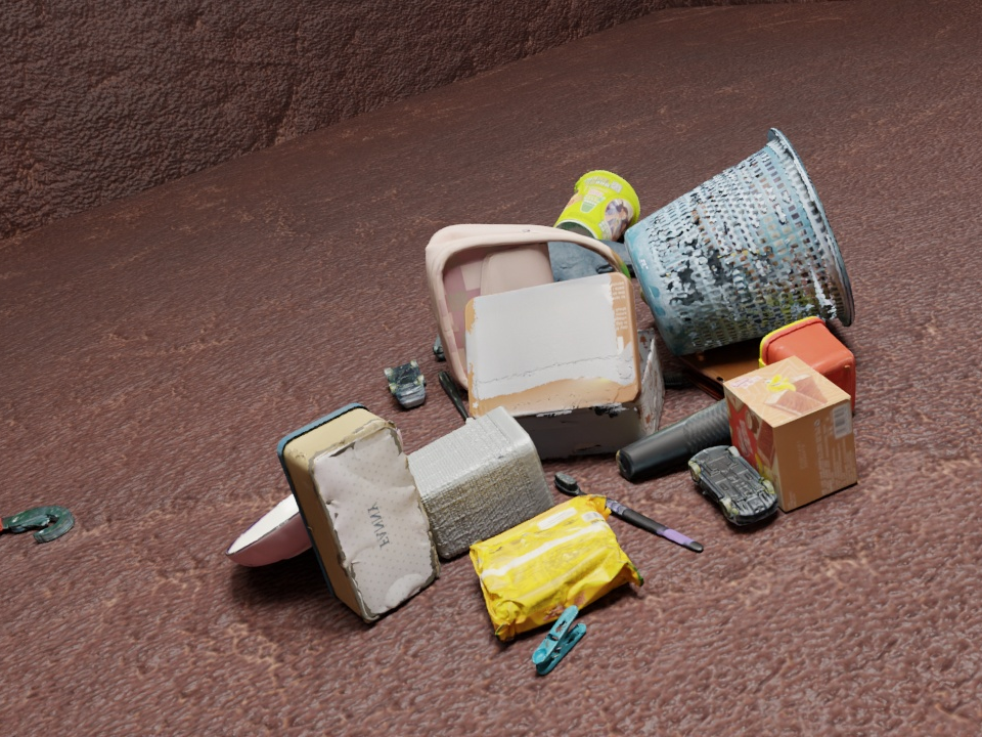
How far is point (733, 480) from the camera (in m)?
0.82
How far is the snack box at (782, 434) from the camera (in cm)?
84.0
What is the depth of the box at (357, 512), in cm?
79.1
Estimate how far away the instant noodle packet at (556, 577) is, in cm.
78.4
